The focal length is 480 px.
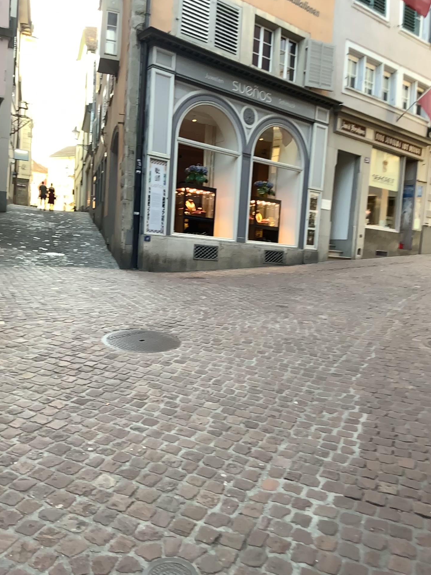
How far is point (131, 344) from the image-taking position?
13.8 feet

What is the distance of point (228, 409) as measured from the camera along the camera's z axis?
3.12 meters

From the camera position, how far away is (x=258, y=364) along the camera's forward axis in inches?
159

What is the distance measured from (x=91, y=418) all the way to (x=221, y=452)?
0.79 m

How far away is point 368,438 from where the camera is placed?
111 inches

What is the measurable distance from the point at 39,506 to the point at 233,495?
0.84 m

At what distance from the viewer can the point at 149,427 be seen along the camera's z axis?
2.76 meters

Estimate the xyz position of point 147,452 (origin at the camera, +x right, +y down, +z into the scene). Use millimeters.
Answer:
(-351, 852, 2492)

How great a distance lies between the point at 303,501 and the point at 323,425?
861mm

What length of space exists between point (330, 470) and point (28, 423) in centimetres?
165

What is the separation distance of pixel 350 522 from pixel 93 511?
3.55 feet

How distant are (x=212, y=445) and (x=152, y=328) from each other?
2270 millimetres

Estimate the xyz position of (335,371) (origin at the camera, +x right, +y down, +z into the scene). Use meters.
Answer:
(0.99, 0.70, 4.01)

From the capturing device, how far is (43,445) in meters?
2.46

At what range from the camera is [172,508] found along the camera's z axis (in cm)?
208

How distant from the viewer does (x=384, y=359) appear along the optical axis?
4.34m

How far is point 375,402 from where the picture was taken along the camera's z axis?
11.0 ft

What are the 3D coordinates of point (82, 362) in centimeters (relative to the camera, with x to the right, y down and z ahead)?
(-102, 57, 367)
